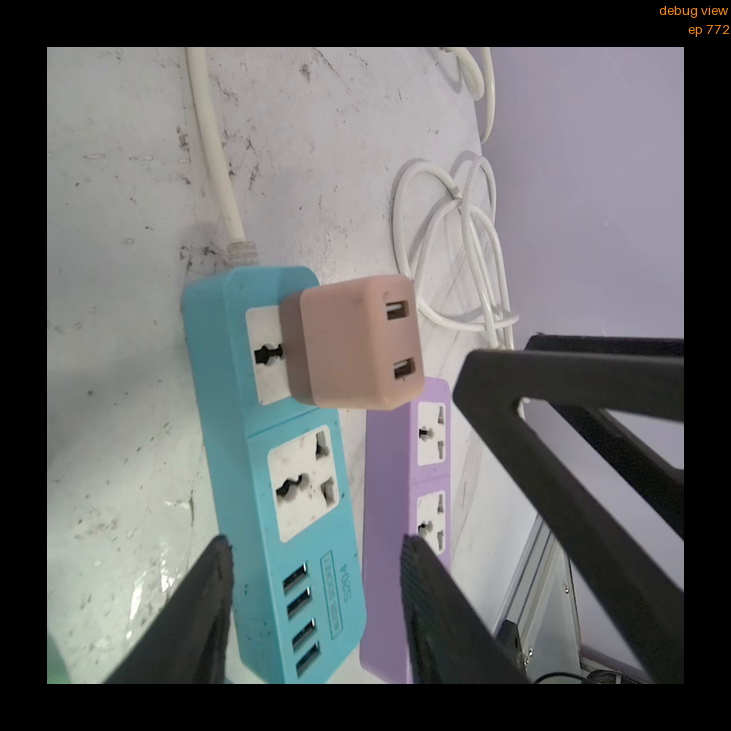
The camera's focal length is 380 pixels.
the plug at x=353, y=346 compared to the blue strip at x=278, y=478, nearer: the plug
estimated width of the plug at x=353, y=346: 2.0 inches
